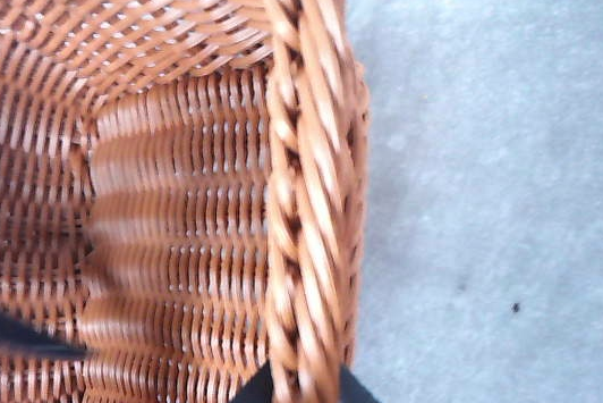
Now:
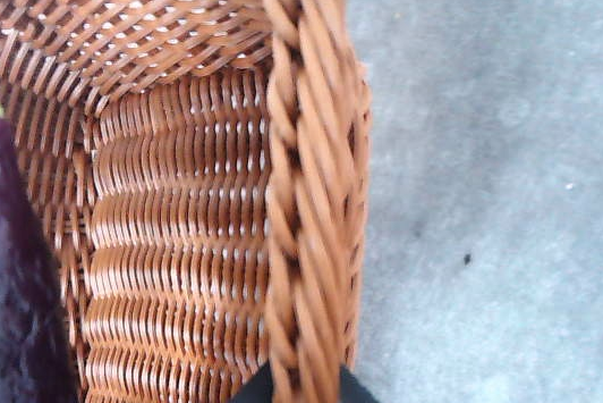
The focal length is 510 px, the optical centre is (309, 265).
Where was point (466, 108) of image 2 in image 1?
[501, 173]
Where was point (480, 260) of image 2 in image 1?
[528, 308]
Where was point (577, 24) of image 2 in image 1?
[596, 103]
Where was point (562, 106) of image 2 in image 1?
[591, 170]
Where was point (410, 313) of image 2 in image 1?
[462, 363]
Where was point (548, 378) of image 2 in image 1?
out of view
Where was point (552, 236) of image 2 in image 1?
[597, 283]
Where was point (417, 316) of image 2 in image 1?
[470, 365]
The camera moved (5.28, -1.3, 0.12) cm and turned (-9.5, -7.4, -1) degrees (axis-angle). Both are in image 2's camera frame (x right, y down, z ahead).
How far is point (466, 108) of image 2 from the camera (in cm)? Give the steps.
Same point in image 1: (501, 173)
Lens distortion: small
Without the rotation = (501, 173) rotated by (9.5, 7.4, 1) degrees = (595, 78)
Parallax in x = 595 - 466 = 129 px
Pixels from centre = 595 - 309 = 286 px
Depth = (focal length * move right - pixels from centre * move ahead) / parallax = (510 * 5.28 - 286 * 0.12) / 129 = (2692.8 - 34.32) / 129 = 2658.48 / 129 = 20.6 cm
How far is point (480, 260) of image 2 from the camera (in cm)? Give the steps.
Same point in image 1: (528, 308)
Lens distortion: small
Without the rotation = (528, 308) rotated by (9.5, 7.4, 1) degrees = (611, 228)
Parallax in x = 611 - 480 = 131 px
Pixels from centre = 611 - 309 = 302 px
Depth = (focal length * move right - pixels from centre * move ahead) / parallax = (510 * 5.28 - 302 * 0.12) / 131 = (2692.8 - 36.24) / 131 = 2656.56 / 131 = 20.3 cm
